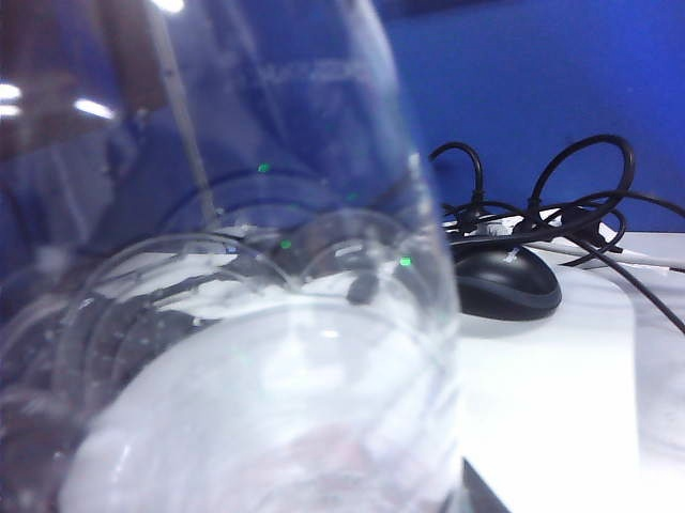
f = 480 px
the point at 567,138 camera distance: 0.435 metres
the computer mouse at pixel 503,284 camera distance: 0.278 metres
the point at 580,445 camera distance: 0.213 metres
the point at 615,403 camera distance: 0.230 metres
